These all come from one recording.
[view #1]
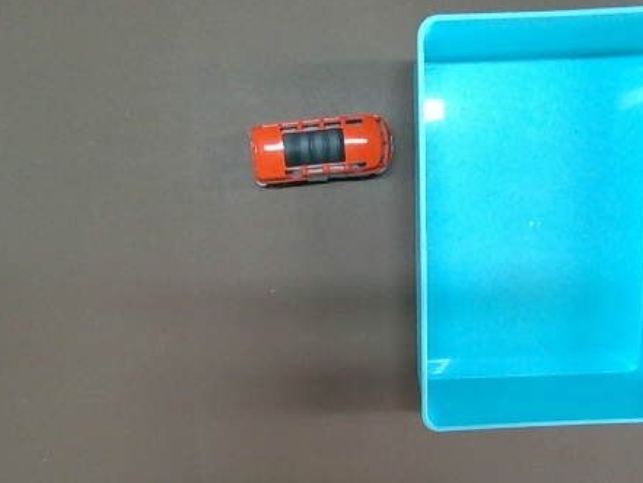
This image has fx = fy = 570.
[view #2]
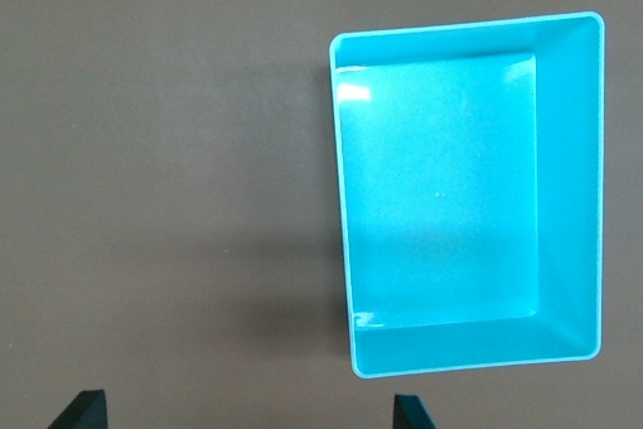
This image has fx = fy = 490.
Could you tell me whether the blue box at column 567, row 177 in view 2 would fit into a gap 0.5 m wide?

Yes.

